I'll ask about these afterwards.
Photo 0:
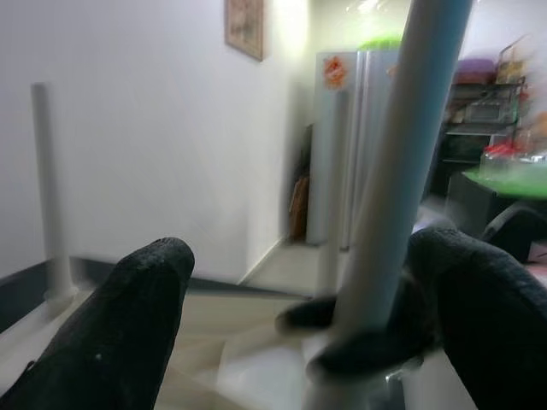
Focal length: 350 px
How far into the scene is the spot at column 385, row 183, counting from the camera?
0.114 meters
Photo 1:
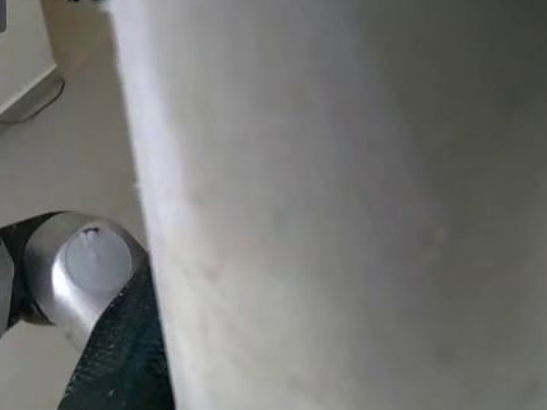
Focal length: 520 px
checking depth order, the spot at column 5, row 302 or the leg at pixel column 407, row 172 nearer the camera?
the leg at pixel column 407, row 172
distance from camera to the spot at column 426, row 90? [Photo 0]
0.111 meters
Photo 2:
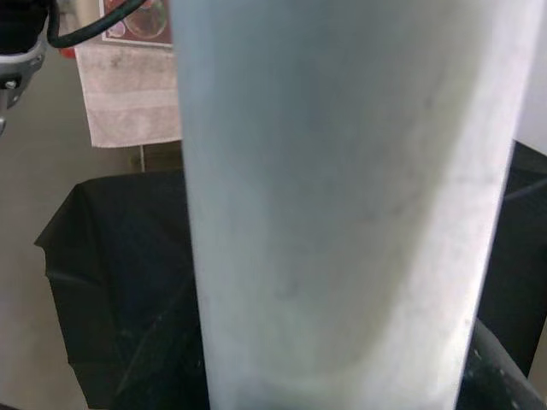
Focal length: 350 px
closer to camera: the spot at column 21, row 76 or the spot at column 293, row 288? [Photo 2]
the spot at column 293, row 288
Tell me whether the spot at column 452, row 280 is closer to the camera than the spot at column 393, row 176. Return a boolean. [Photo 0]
true
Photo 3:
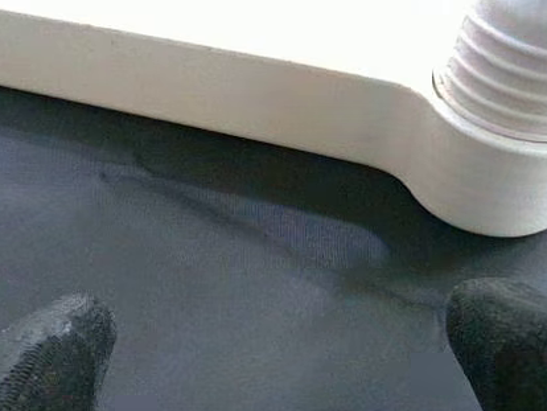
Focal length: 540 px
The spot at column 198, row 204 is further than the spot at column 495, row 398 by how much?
0.084 meters
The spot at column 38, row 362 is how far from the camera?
0.071 meters
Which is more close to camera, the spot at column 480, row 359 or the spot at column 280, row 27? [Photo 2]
the spot at column 280, row 27
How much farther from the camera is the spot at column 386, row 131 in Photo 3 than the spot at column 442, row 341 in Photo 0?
0.069 meters
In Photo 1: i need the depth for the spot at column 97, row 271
0.332 meters
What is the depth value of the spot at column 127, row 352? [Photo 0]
0.064 meters
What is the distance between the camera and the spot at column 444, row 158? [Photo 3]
0.135 meters
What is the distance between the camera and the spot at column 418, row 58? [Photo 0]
0.113 meters
